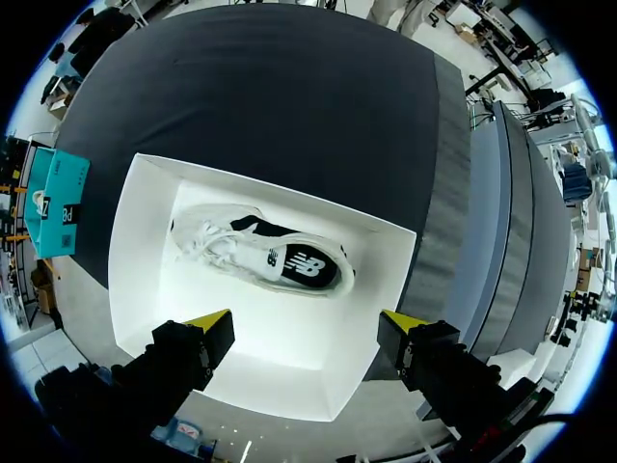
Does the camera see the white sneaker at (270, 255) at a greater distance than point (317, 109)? no
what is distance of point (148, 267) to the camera It's roughly 287 millimeters from the lens.
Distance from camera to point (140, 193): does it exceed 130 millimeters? yes
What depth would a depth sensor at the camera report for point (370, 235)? About 344 millimeters from the camera.
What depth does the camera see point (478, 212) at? About 378 millimeters from the camera.
